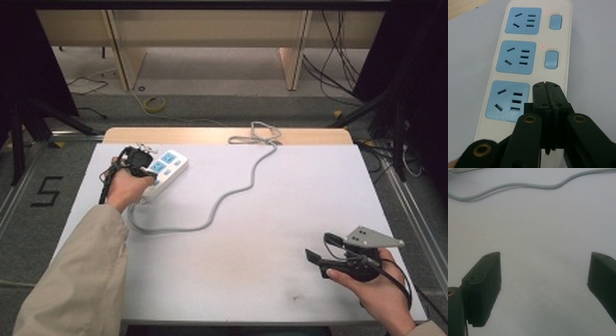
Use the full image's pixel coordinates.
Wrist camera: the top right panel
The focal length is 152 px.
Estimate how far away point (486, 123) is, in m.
0.12
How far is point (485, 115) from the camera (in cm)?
12.7
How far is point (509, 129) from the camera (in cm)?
12.1
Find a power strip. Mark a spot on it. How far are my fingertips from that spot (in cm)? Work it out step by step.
Where the fingertips would meet: at (546, 92), depth ≈ 11.2 cm
Power strip: at (524, 66), depth ≈ 13.8 cm
Ahead = object depth - fingertip depth = 13.8 - 11.2 = 2.6 cm
Right of the fingertips ≈ -1.7 cm
Down from the fingertips ≈ -2.3 cm
Straight-line distance = sqrt(ahead^2 + right^2 + down^2) = sqrt(2.6^2 + (-1.7)^2 + (-2.3)^2) = 3.9 cm
